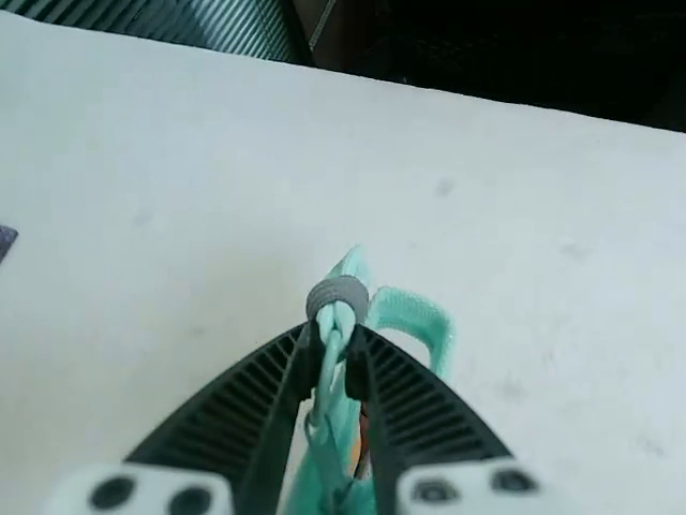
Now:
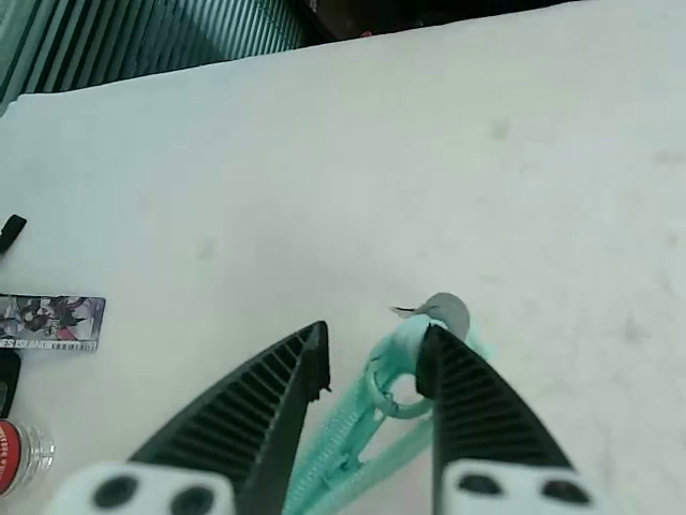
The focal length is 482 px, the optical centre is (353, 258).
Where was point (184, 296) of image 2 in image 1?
[129, 248]
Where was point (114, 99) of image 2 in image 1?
[126, 49]
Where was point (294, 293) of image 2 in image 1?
[240, 277]
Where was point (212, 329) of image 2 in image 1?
[146, 287]
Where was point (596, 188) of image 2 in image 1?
[538, 267]
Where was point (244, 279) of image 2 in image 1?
[196, 250]
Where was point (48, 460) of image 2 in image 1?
out of view
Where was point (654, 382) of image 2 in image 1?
[542, 448]
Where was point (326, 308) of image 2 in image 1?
[267, 299]
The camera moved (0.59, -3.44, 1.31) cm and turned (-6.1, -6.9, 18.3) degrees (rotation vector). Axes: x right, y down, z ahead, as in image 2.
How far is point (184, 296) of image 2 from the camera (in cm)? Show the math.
Match in image 1: (129, 248)
Lens distortion: small
Without the rotation = (129, 248) rotated by (6.1, 6.9, -18.3) degrees = (195, 258)
Shift in y = 258 - 296 = -38 px
Pixels from centre = 258 - 258 = 0 px
Depth = (focal length · move down - pixels from centre · move ahead) / shift = (482 · (-3.44) - 0 · 1.31) / (-38) = (-1658.08 - 0) / (-38) = -1658.08 / (-38) = 43.6 cm
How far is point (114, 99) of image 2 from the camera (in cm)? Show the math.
Match in image 1: (126, 49)
Lens distortion: small
Without the rotation = (126, 49) rotated by (6.1, 6.9, -18.3) degrees = (124, 73)
Shift in y = 73 - 99 = -26 px
Pixels from centre = 73 - 258 = -185 px
Depth = (focal length · move down - pixels from centre · move ahead) / shift = (482 · (-3.44) - (-185) · 1.31) / (-26) = (-1658.08 - (-242.35)) / (-26) = -1415.73 / (-26) = 54.5 cm
